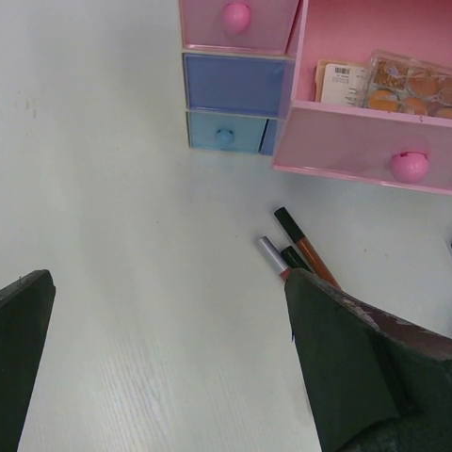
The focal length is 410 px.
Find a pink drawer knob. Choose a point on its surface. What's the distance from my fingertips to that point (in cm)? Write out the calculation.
Where the fingertips would meet: pixel (168, 278), depth ≈ 14.9 cm
Pink drawer knob: pixel (410, 162), depth ≈ 22.3 cm
Forward = object depth − fingertip depth = 22.3 − 14.9 = 7.4 cm
Right of the fingertips ≈ 13.2 cm
Down from the fingertips ≈ -5.4 cm
Straight-line distance = √(forward² + right² + down²) = √(7.4² + 13.2² + (-5.4)²) = 16.1 cm
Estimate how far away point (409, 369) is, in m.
0.072
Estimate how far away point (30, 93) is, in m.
0.486
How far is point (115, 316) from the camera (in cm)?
40.6
